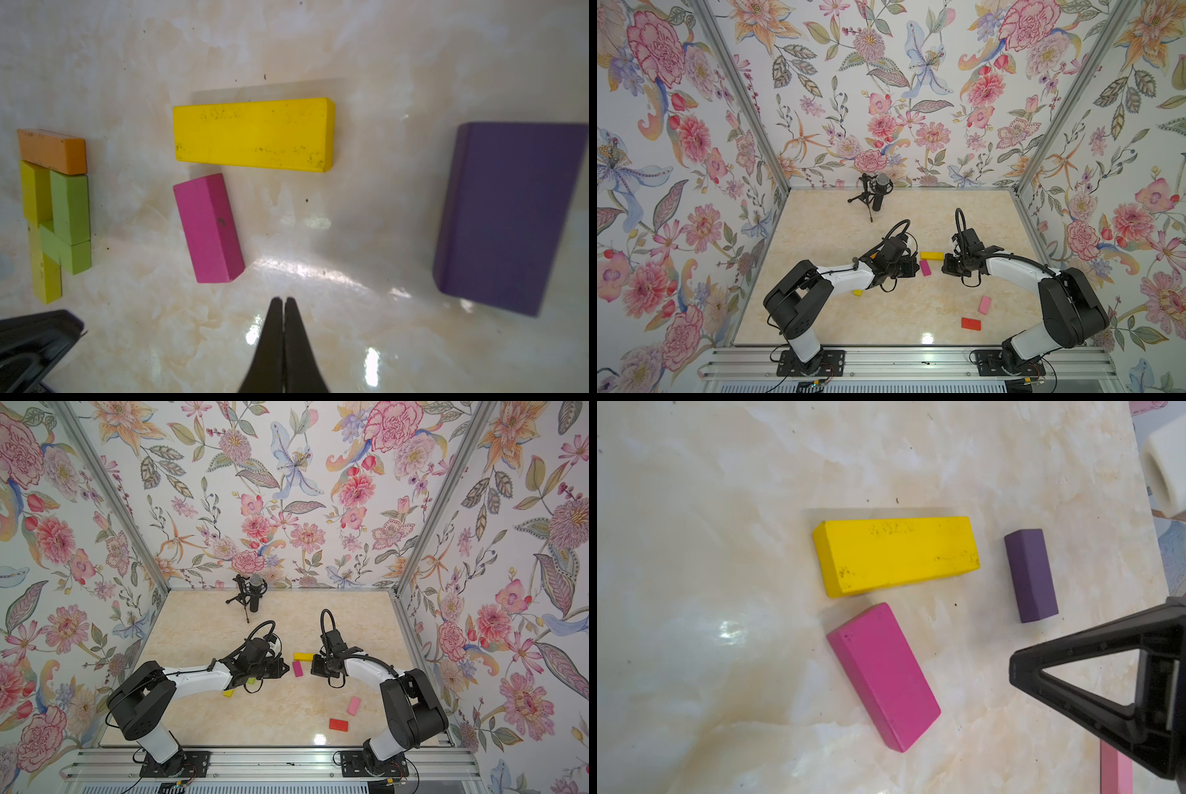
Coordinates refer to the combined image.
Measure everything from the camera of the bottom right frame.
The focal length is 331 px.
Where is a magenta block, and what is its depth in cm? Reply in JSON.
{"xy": [882, 676], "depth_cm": 14.8}
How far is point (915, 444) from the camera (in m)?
0.195
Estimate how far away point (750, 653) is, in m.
0.129
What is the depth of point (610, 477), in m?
0.109
